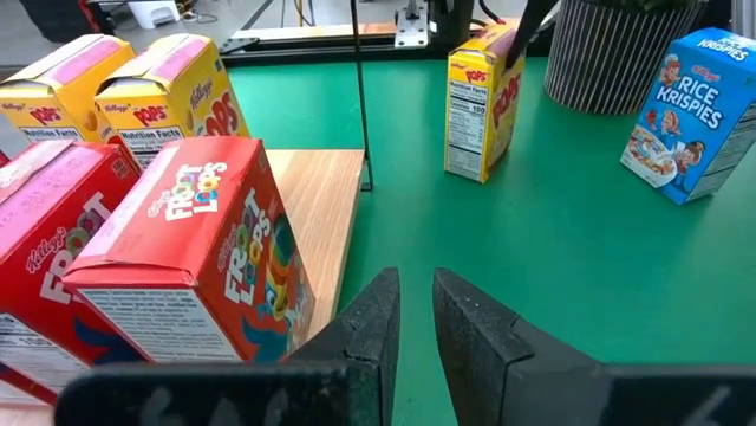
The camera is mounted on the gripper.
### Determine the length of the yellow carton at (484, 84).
13.5cm.

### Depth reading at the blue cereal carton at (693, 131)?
That's 30.4cm.

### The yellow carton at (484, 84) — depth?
Its depth is about 30.7cm.

